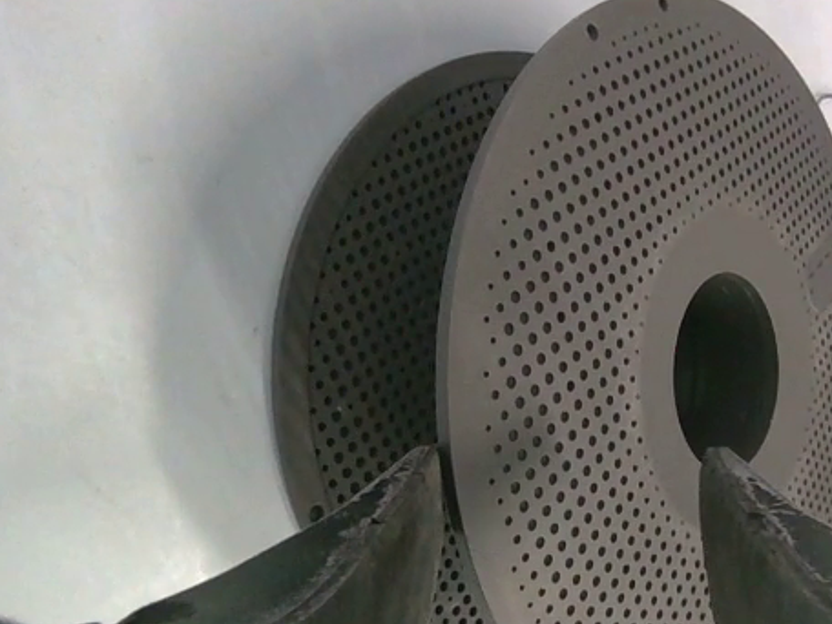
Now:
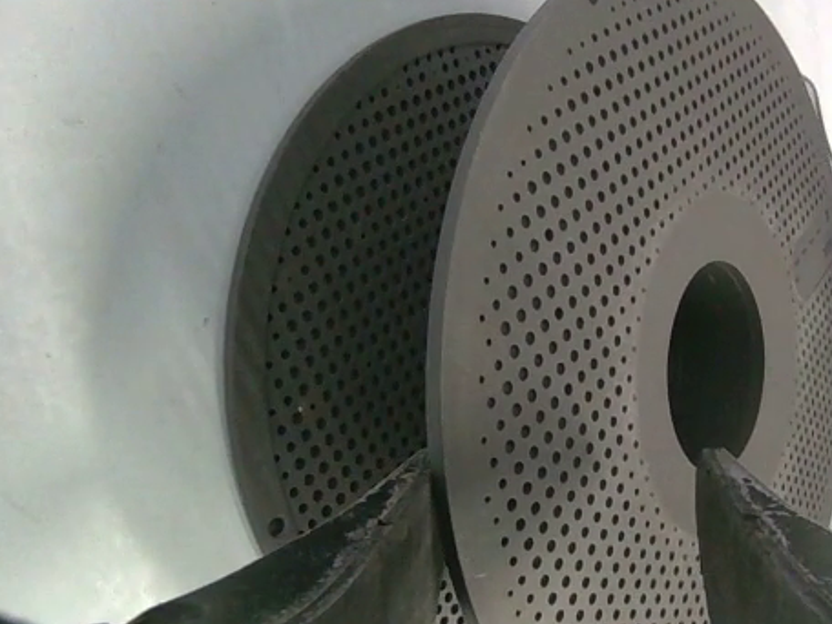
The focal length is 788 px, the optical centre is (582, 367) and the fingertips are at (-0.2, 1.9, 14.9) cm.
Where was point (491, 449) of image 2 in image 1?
[495, 438]
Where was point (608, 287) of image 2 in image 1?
[610, 294]
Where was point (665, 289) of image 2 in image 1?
[668, 297]
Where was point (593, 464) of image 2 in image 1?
[596, 456]
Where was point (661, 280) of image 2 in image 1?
[664, 288]
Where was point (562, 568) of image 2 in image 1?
[573, 566]
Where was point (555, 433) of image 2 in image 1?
[558, 425]
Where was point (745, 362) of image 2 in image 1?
[760, 369]
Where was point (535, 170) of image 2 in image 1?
[537, 189]
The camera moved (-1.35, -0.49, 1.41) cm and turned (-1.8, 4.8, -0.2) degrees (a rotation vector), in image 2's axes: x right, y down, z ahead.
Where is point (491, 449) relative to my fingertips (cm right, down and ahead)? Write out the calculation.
Match in image 1: (495, 438)
Lens distortion: small
With the camera's turn undone = (495, 438) rotated by (1.8, -4.8, 0.2) degrees = (427, 413)
Disparity in x = 427 - 491 = -64 px
Pixels from centre = 427 - 582 = -155 px
Depth = (focal length · move right - pixels from centre · move ahead) / disparity = (788 · (-1.35) - (-155) · 1.41) / (-64) = (-1063.8 - (-218.55)) / (-64) = -845.25 / (-64) = 13.2 cm
Right of the camera = (x - centre x) · depth / focal length = (491 - 582) · 13.2 / 788 = -1.5 cm
Down from the camera = (y - centre y) · depth / focal length = (449 - 367) · 13.2 / 788 = 1.4 cm
Offset = (right, down, depth) - fingertips = (-1.5, 1.4, 13.2) - (-0.2, 1.9, 14.9) = (-1.3, -0.5, -1.7) cm
Is that point where the fingertips would close? maybe
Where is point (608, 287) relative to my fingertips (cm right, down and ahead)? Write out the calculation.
Match in image 1: (610, 294)
Lens distortion: small
With the camera's turn undone = (610, 294) rotated by (1.8, -4.8, 0.2) degrees = (544, 269)
Disparity in x = 544 - 608 = -64 px
Pixels from centre = 544 - 582 = -38 px
Depth = (focal length · move right - pixels from centre · move ahead) / disparity = (788 · (-1.35) - (-38) · 1.41) / (-64) = (-1063.8 - (-53.58)) / (-64) = -1010.22 / (-64) = 15.8 cm
Right of the camera = (x - centre x) · depth / focal length = (608 - 582) · 15.8 / 788 = 0.5 cm
Down from the camera = (y - centre y) · depth / focal length = (287 - 367) · 15.8 / 788 = -1.6 cm
Offset = (right, down, depth) - fingertips = (0.5, -1.6, 15.8) - (-0.2, 1.9, 14.9) = (0.7, -3.5, 0.9) cm
Is that point where the fingertips would close? no
